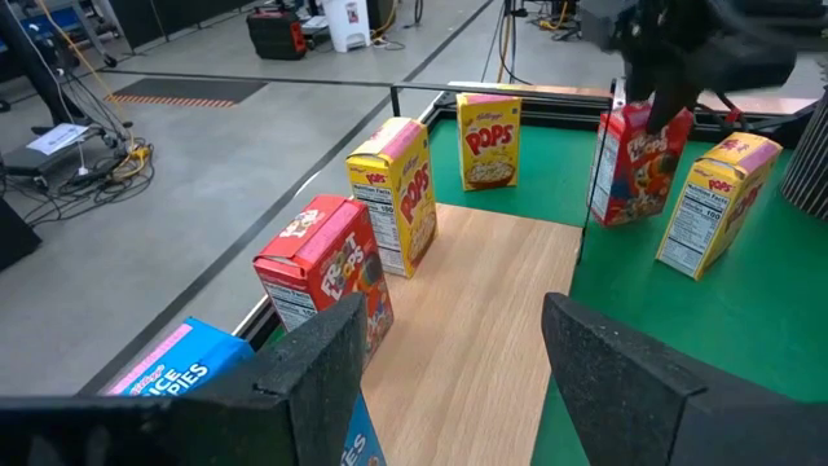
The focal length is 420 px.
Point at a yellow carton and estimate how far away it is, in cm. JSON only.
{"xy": [729, 174], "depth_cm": 34.2}
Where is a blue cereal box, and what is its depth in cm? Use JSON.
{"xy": [199, 351], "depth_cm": 19.8}
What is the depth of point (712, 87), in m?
0.298
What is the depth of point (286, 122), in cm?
295.0
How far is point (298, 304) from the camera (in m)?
0.256
